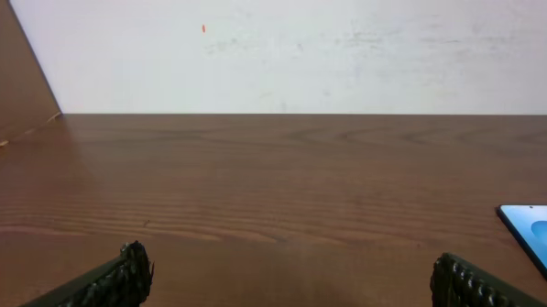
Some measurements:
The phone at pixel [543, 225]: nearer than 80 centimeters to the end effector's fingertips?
Yes
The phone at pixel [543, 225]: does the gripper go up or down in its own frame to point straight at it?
Down
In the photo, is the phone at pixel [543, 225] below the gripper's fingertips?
No
